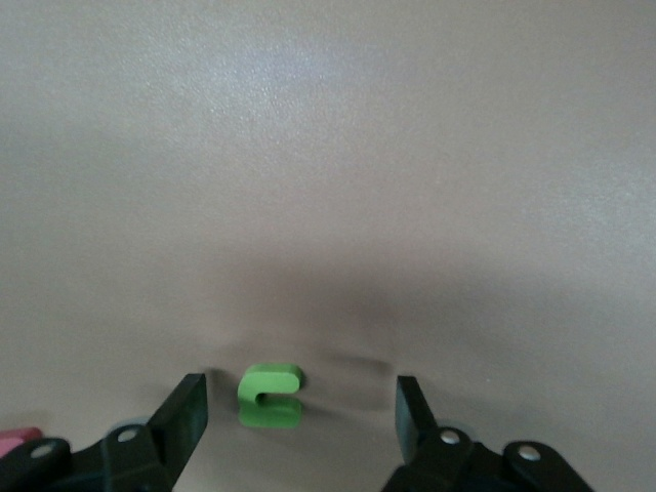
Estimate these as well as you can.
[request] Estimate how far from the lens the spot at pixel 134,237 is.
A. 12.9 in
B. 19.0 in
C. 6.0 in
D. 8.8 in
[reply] C. 6.0 in
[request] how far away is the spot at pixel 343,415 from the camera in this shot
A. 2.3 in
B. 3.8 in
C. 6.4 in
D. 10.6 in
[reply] C. 6.4 in
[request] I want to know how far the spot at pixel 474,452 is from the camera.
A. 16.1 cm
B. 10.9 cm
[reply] B. 10.9 cm
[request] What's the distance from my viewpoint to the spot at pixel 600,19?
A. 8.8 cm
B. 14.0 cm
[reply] B. 14.0 cm
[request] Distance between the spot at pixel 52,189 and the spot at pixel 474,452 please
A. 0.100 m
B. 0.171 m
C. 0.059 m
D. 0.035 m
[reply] B. 0.171 m
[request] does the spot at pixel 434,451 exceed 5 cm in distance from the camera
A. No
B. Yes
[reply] B. Yes
